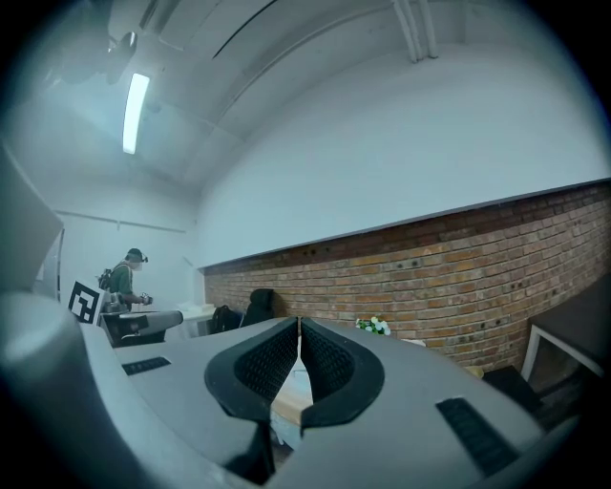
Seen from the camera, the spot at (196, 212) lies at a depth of 2.45 metres.
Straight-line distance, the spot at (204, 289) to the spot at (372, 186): 2.91 metres.
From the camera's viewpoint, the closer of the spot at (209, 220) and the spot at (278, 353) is the spot at (278, 353).
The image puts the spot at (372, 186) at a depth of 0.74 metres.
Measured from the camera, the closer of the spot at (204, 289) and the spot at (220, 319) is the spot at (220, 319).
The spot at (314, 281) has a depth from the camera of 1.05 metres.
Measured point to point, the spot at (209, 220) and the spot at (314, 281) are 1.94 metres apart.
